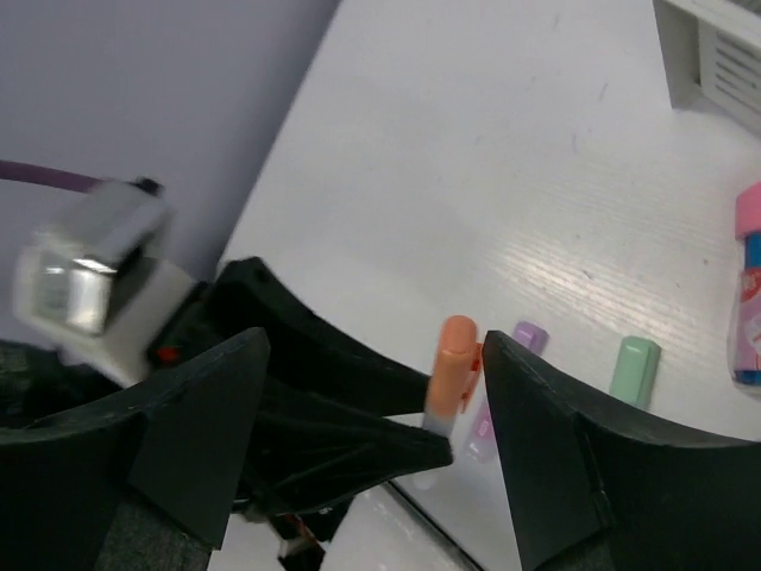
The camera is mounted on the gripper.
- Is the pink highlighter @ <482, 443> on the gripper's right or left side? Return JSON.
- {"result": "right"}
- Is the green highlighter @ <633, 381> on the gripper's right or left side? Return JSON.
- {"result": "right"}
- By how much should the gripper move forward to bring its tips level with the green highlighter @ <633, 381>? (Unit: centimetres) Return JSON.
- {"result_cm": 7.2}
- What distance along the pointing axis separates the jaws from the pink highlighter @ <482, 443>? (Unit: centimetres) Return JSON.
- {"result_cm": 6.4}
